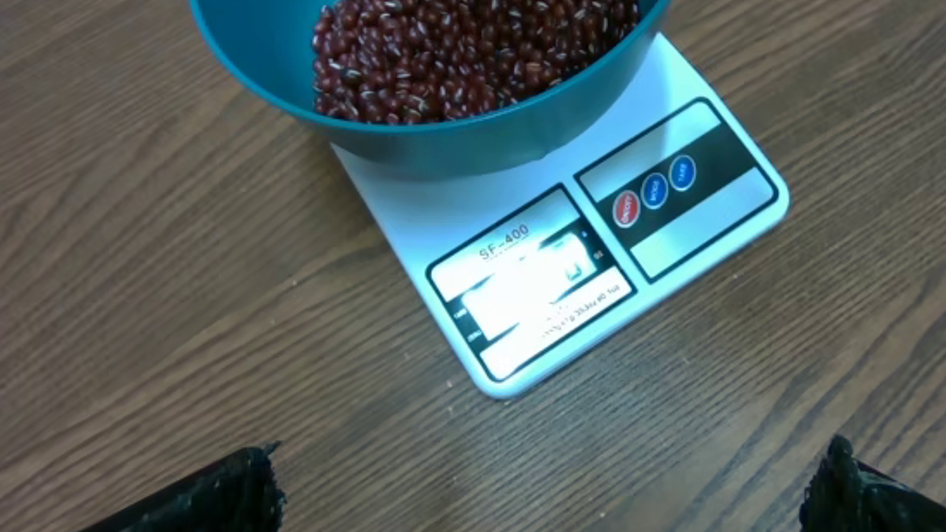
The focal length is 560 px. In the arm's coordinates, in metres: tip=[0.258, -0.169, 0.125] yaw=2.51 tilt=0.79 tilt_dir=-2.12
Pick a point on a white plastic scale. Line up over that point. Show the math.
White plastic scale: pixel (541, 263)
Going straight down, the gripper lands at: (577, 480)
Offset right in the picture ≈ -0.014 m
Offset up in the picture ≈ 0.084 m
Picture right, in the arm's axes = (cos(yaw), sin(yaw)) = (cos(2.51), sin(2.51)) = (-0.807, 0.590)
Picture up, in the arm's axes = (-sin(yaw), cos(yaw)) = (-0.590, -0.807)
Move = offset right × picture right + offset up × picture up = -0.014 × (-0.807, 0.590) + 0.084 × (-0.590, -0.807) = (-0.038, -0.076) m
New position = tip + move = (0.258, -0.169) + (-0.038, -0.076) = (0.220, -0.245) m
Length of the move = √((-0.038)² + (-0.076)²) = 0.085 m
Already lined up (within 0.02 m)? 0.085 ≥ 0.02, so no
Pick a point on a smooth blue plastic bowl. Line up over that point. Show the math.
Smooth blue plastic bowl: pixel (258, 6)
Going straight down, the gripper lands at: (577, 480)
Offset right in the picture ≈ -0.115 m
Offset up in the picture ≈ 0.166 m
Picture right, in the arm's axes = (cos(yaw), sin(yaw)) = (cos(2.51), sin(2.51)) = (-0.807, 0.590)
Picture up, in the arm's axes = (-sin(yaw), cos(yaw)) = (-0.590, -0.807)
Move = offset right × picture right + offset up × picture up = -0.115 × (-0.807, 0.590) + 0.166 × (-0.590, -0.807) = (-0.005, -0.202) m
New position = tip + move = (0.258, -0.169) + (-0.005, -0.202) = (0.253, -0.371) m
Length of the move = √((-0.005)² + (-0.202)²) = 0.202 m
Already lined up (within 0.02 m)? 0.202 ≥ 0.02, so no
